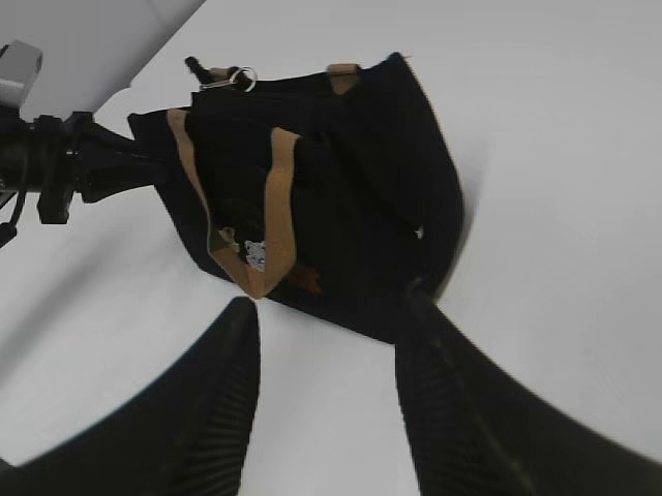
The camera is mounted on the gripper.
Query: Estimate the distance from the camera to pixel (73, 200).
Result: Approx. 28.7 inches.
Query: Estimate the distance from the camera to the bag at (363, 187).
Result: Approx. 15.0 inches.
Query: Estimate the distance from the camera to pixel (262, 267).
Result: Approx. 17.5 inches.
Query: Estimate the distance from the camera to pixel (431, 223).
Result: Approx. 16.3 inches.
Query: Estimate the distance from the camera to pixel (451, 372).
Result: Approx. 3.4 inches.
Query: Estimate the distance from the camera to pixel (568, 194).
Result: Approx. 17.4 inches.
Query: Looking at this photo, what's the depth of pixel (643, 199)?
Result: Approx. 16.3 inches.
